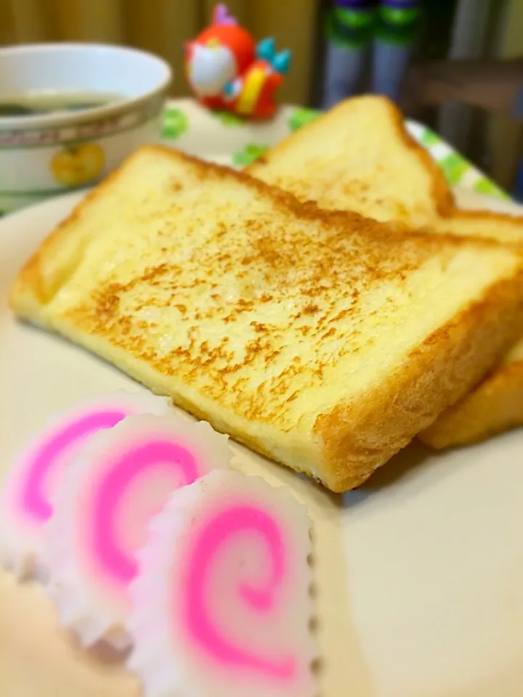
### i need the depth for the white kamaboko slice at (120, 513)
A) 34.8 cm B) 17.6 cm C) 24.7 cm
B

